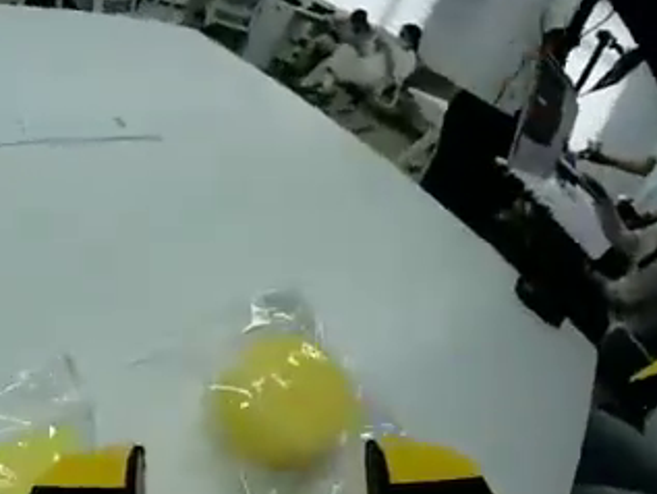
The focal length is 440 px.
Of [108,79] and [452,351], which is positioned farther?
[108,79]

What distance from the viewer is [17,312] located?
0.700 feet

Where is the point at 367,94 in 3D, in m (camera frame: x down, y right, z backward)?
(-1.381, 0.388, -3.846)

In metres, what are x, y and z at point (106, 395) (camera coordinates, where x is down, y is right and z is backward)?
(0.083, -0.119, -0.209)

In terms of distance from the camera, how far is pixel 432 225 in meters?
0.64

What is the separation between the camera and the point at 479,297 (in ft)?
1.75

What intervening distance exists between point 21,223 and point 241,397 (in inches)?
8.24

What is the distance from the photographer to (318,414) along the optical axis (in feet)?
0.76

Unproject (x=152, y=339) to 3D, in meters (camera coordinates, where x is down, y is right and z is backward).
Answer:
(0.059, -0.109, -0.255)

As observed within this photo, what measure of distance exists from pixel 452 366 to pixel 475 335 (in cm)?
8.2

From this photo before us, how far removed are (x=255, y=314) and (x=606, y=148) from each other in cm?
452.8

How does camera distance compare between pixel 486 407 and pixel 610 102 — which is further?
pixel 610 102

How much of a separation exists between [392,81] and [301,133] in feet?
11.11

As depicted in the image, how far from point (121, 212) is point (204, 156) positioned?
0.540 feet

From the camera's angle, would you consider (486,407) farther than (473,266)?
No

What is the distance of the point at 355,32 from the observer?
13.172 feet

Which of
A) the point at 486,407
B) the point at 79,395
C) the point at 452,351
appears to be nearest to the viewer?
the point at 79,395

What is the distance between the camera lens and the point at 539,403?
0.41 metres

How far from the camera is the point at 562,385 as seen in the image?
18.41 inches

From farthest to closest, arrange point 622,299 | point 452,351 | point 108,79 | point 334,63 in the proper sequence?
point 334,63
point 622,299
point 108,79
point 452,351

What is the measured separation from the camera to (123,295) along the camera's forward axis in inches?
10.60

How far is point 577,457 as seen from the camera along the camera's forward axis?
36.6cm

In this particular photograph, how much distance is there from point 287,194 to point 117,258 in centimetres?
24.3
